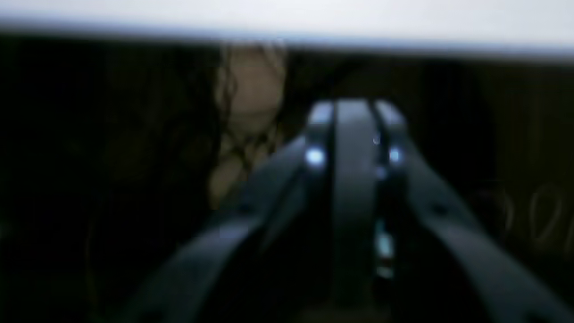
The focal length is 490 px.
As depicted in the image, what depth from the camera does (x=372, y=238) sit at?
0.319ft

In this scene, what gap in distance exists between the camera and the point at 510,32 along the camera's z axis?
16.3 cm

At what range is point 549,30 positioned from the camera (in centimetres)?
16.0

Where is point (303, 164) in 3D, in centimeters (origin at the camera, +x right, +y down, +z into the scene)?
(0.4, 0.1, 9.8)

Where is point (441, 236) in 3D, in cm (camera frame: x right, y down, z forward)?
(2.5, 1.2, 7.7)

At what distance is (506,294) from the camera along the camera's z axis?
2.54 inches

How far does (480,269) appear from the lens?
0.069 metres

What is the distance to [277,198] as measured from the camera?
0.088m

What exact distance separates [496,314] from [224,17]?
5.58 inches

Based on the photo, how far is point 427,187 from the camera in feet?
0.294

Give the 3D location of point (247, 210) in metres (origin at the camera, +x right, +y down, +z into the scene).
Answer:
(-0.007, 0.009, 0.087)

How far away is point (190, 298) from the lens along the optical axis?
0.067 m

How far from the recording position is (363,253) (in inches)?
3.85
